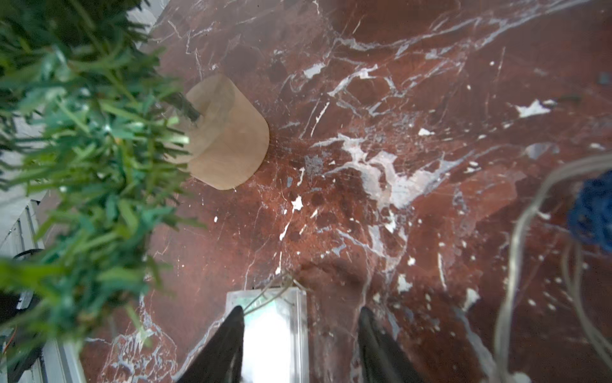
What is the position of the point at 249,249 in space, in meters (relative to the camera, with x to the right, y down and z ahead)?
(-0.039, 0.041, 0.168)

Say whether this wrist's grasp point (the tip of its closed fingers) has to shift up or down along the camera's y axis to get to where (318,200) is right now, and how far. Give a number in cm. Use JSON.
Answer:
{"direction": "up", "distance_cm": 4.6}

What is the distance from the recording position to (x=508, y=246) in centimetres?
10.1

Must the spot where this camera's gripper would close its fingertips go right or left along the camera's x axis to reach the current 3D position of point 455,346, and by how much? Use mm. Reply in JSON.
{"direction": "right", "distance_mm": 71}

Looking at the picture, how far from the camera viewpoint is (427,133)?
0.14 metres

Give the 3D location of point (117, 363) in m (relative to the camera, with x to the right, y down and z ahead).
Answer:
(-0.161, 0.141, 0.190)

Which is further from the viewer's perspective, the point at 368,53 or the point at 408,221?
the point at 368,53

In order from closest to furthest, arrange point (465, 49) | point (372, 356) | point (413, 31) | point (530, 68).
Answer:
point (372, 356) → point (530, 68) → point (465, 49) → point (413, 31)

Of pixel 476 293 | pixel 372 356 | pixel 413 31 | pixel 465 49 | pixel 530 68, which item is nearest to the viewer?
pixel 372 356

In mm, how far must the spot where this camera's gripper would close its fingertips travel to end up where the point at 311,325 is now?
41

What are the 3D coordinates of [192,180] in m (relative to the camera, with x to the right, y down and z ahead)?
(-0.115, -0.013, 0.232)

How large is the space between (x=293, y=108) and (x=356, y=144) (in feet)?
0.25

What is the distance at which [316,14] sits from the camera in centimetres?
23.3

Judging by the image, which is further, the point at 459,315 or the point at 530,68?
the point at 530,68

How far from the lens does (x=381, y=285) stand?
11.9 cm

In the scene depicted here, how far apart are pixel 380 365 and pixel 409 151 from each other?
111 millimetres

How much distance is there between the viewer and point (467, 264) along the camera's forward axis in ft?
0.35

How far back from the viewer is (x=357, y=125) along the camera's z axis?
0.16 meters

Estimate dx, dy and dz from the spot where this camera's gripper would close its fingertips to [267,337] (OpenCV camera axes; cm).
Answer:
(-1.9, 2.6, 2.8)

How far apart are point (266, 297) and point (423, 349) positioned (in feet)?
0.28

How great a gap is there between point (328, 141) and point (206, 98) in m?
0.10

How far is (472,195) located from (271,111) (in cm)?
17.3

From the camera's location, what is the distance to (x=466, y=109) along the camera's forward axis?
0.427 ft

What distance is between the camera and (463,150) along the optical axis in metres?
0.12

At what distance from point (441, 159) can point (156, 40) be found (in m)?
0.60

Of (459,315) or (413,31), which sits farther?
(413,31)

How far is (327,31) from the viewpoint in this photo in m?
0.21
